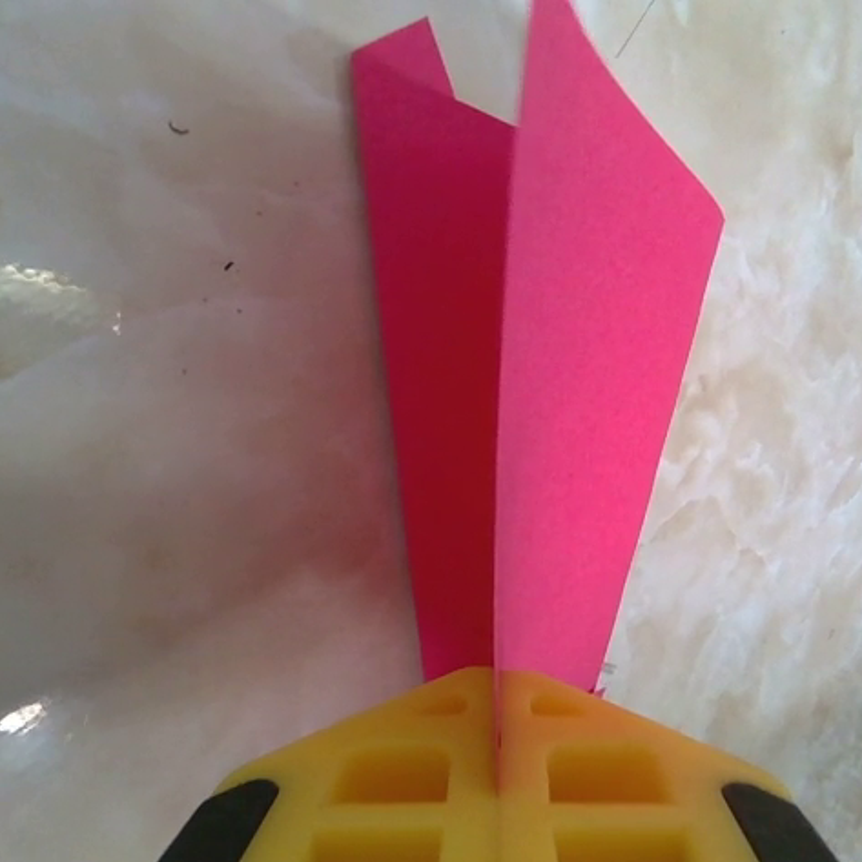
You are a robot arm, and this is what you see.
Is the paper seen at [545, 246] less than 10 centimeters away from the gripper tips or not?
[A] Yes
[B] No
A
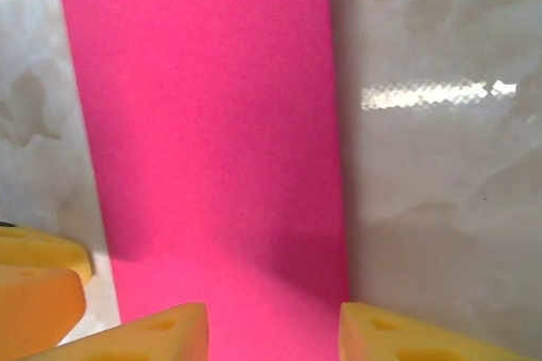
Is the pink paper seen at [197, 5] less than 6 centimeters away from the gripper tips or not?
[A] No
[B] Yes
A
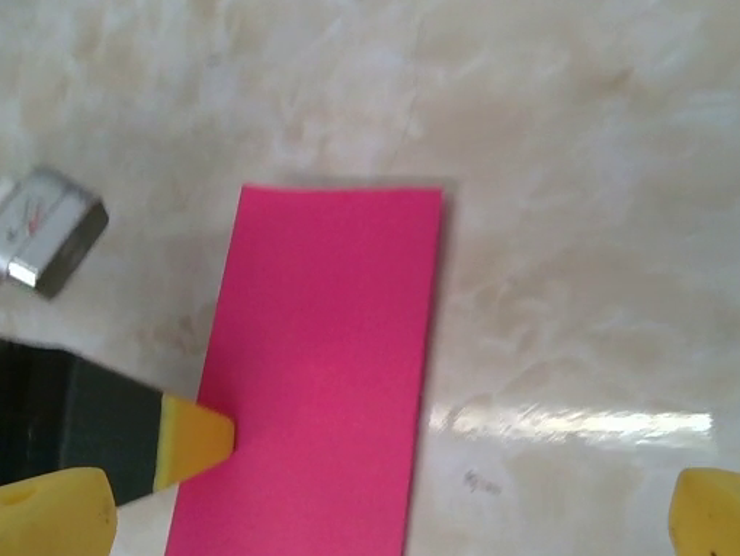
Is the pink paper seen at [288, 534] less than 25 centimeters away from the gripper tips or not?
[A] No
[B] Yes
B
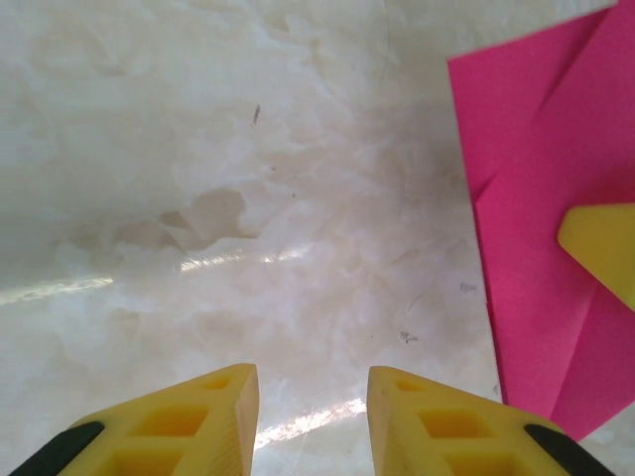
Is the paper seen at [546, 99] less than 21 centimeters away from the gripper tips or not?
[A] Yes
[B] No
A
